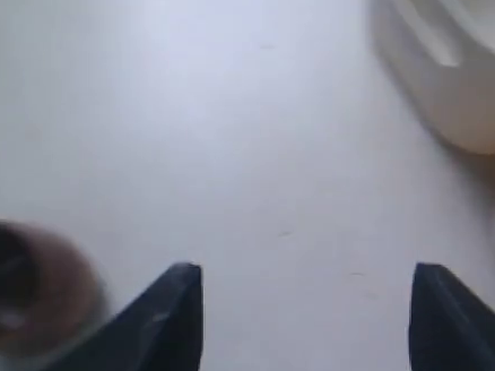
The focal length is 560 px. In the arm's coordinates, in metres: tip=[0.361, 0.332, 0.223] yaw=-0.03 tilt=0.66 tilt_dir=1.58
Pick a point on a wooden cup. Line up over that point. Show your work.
Wooden cup: at (15, 281)
Going straight down, the gripper lands at: (314, 320)
Gap right in the image ~ -0.182 m
Gap up in the image ~ 0.022 m
Image right, in the arm's axes = (cos(yaw), sin(yaw)) = (cos(-0.03), sin(-0.03)) = (1.000, -0.030)
Image up, in the arm's axes = (-sin(yaw), cos(yaw)) = (0.030, 1.000)
Move = gap right * image right + gap up * image up = -0.182 * (1.000, -0.030) + 0.022 * (0.030, 1.000) = (-0.181, 0.027) m
Target = tip + move = (0.361, 0.332) + (-0.181, 0.027) = (0.180, 0.359) m
Distance to move = sqrt((-0.181)**2 + 0.027**2) = 0.183 m
Already lined up (within 0.02 m)? 0.183 >= 0.02, so no
